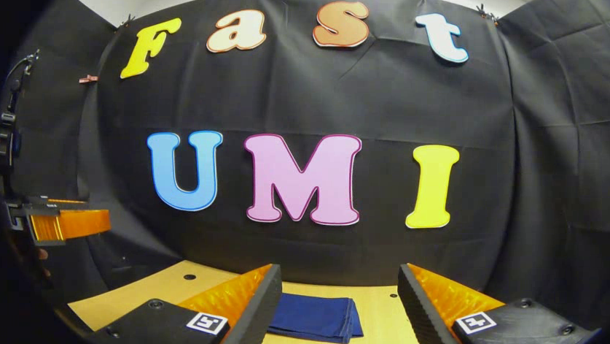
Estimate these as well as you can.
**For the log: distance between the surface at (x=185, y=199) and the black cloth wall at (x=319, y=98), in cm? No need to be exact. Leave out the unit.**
62

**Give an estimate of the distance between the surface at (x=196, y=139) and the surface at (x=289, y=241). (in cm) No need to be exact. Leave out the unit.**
51

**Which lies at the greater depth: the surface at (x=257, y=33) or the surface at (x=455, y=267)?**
surface at (x=257, y=33)

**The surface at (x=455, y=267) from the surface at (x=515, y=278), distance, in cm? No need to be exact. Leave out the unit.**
26

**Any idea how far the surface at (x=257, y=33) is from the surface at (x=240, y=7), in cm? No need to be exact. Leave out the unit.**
25

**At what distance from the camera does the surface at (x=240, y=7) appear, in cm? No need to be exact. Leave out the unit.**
78

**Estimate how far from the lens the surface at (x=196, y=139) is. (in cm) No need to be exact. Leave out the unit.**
77

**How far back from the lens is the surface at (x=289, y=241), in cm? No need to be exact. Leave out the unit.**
75

